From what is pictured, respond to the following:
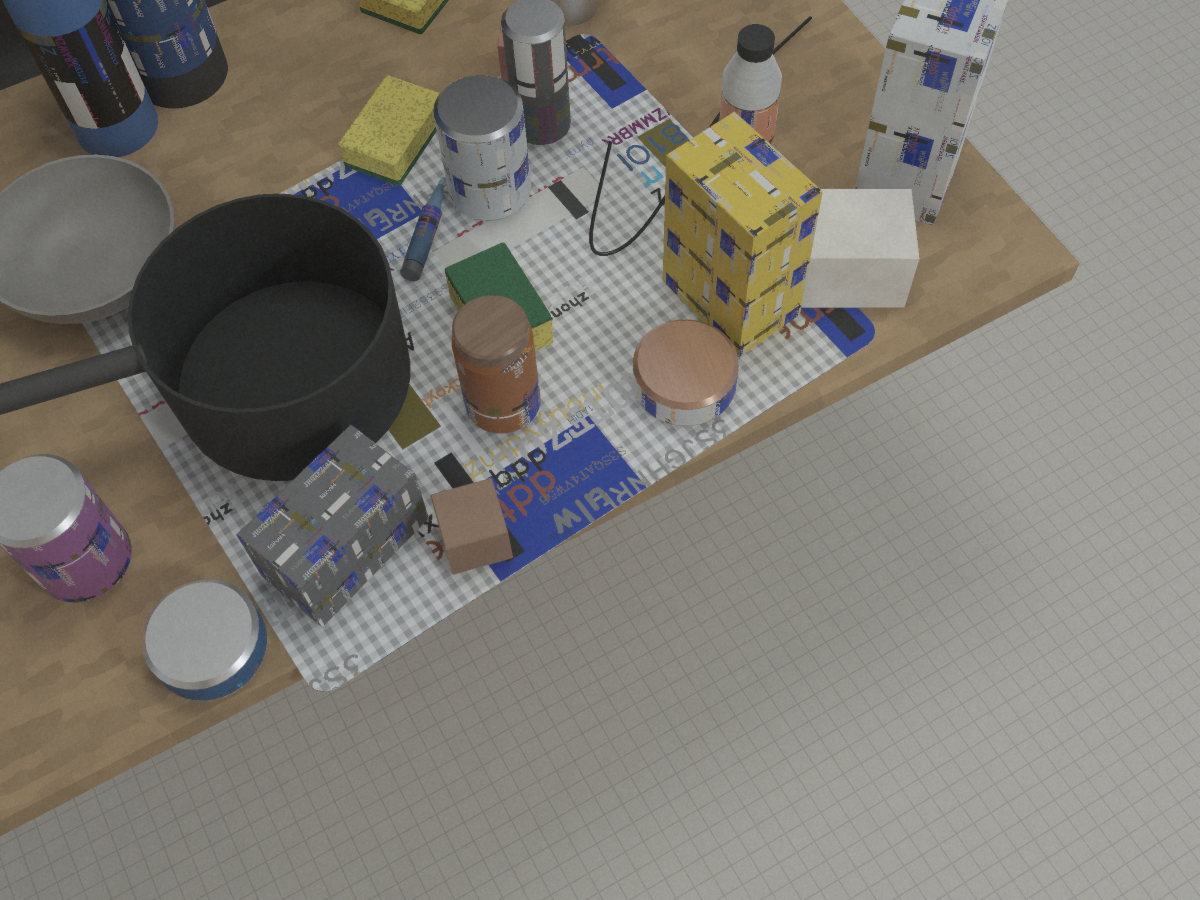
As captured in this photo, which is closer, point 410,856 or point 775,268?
point 775,268

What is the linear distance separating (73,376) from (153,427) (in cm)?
12.5

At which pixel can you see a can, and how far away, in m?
(483, 146), 1.112 m

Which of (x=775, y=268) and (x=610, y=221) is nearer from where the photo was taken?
(x=775, y=268)

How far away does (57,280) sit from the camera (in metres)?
1.177

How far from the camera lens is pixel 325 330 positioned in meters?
1.146

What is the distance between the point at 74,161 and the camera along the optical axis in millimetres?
1179

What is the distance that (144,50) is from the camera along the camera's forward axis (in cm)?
121.0

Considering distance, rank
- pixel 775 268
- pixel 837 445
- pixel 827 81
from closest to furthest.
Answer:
1. pixel 775 268
2. pixel 827 81
3. pixel 837 445

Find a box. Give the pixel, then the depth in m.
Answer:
[928, 97], 1.066 m

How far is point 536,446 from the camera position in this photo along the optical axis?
1.093m

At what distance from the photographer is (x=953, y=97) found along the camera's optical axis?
1.056m

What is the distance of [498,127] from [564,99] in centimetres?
11.6

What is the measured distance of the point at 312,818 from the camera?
5.109ft

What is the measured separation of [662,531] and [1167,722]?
2.083 ft

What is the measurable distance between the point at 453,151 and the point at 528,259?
0.377 ft

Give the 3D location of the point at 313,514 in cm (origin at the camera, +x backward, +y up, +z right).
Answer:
(-98.3, -4.7, -20.7)

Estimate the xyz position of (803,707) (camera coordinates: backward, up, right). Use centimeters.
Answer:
(-160.5, -30.4, 24.0)

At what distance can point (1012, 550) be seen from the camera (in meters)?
1.694
